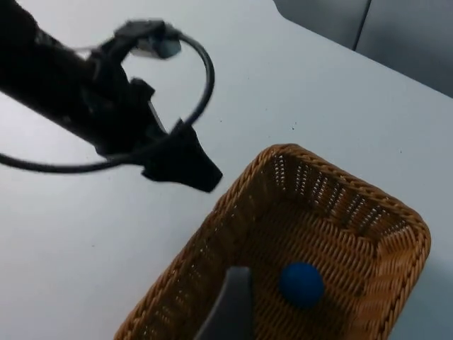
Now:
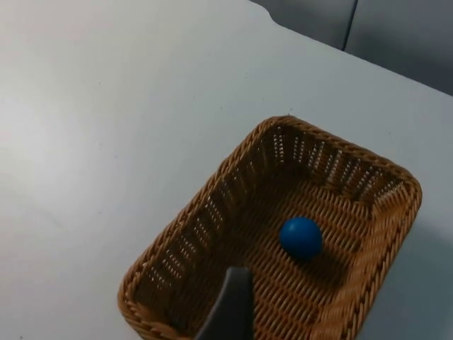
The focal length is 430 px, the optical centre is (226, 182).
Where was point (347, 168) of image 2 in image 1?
[352, 203]
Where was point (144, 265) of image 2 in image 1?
[135, 321]
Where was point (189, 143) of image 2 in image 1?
hidden
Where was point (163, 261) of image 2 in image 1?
[156, 313]
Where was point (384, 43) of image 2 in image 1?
[399, 43]
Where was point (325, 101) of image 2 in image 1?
[333, 115]
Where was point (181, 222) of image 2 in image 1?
[175, 271]
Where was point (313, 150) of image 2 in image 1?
[317, 181]
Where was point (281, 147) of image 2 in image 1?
[283, 176]
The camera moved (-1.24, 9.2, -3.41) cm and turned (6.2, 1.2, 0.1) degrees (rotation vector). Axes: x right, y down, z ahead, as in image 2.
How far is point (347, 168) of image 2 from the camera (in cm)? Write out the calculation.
Match in image 1: (352, 203)
Lens distortion: small
Without the rotation = (352, 203) rotated by (-6.2, -1.2, -0.1) degrees = (344, 250)
Disparity in y = 250 − 168 = 82 px
Pixels from centre = 250 − 182 = 68 px
Depth = (focal length × move down − pixels from centre × move ahead) / disparity = (430 × 9.2 − 68 × (-3.41)) / 82 = (3956 − (-231.88)) / 82 = 4187.88 / 82 = 51.1 cm
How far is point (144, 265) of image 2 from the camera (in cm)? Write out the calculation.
Match in image 1: (135, 321)
Lens distortion: small
Without the rotation = (135, 321) rotated by (-6.2, -1.2, -0.1) degrees = (122, 375)
Disparity in y = 375 − 265 = 110 px
Pixels from centre = 375 − 182 = 193 px
Depth = (focal length × move down − pixels from centre × move ahead) / disparity = (430 × 9.2 − 193 × (-3.41)) / 110 = (3956 − (-658.13)) / 110 = 4614.13 / 110 = 41.9 cm
